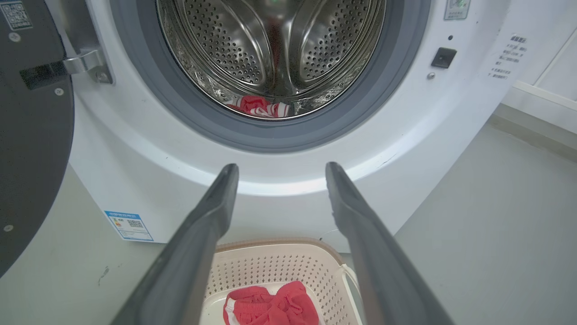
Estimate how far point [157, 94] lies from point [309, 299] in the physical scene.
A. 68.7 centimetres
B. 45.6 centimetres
B. 45.6 centimetres
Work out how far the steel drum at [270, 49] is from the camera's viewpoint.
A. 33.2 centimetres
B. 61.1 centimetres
B. 61.1 centimetres
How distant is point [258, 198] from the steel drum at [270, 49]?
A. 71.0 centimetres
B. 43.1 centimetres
B. 43.1 centimetres
